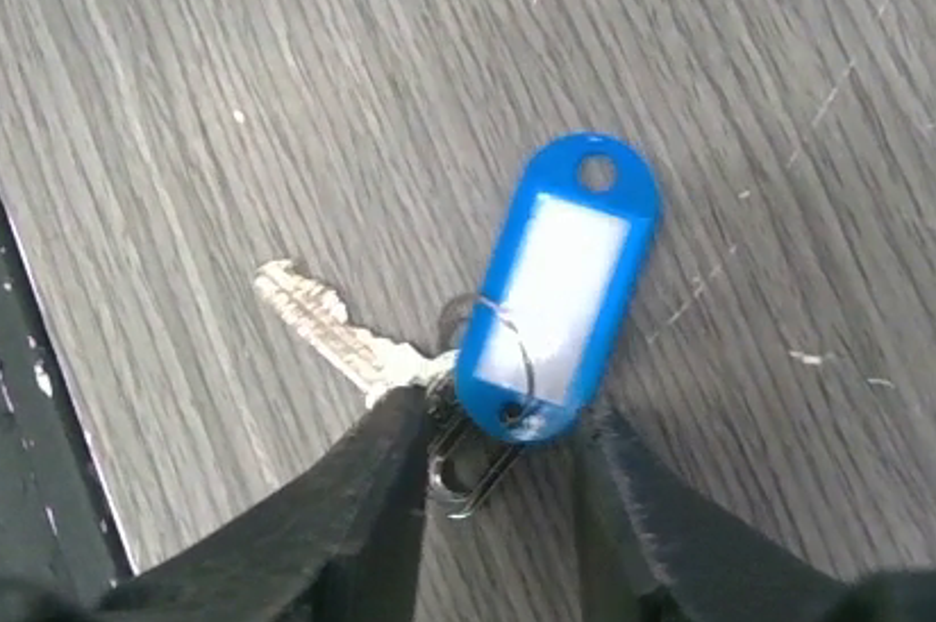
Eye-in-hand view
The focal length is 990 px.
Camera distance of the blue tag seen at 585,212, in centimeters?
Roughly 14.6 cm.
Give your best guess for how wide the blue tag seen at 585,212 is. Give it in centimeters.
Close to 2.2 cm.
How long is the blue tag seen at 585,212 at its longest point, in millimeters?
Roughly 48 mm.
